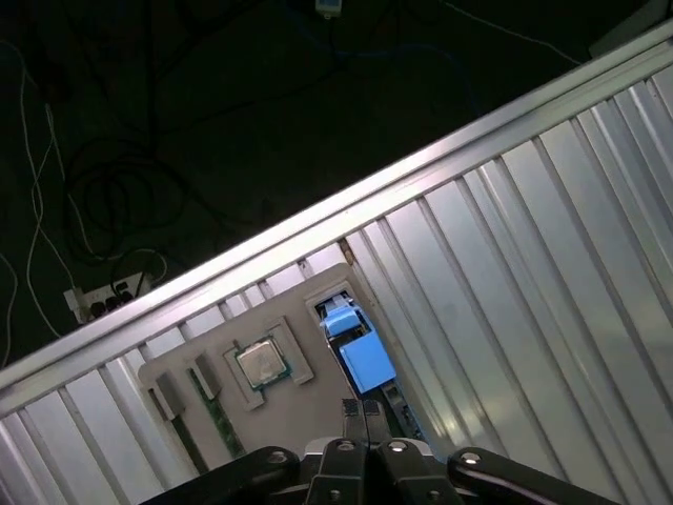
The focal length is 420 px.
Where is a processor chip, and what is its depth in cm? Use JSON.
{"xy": [263, 363], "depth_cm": 34.7}
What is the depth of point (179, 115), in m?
1.181
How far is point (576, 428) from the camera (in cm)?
38.0
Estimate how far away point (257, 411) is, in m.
0.358
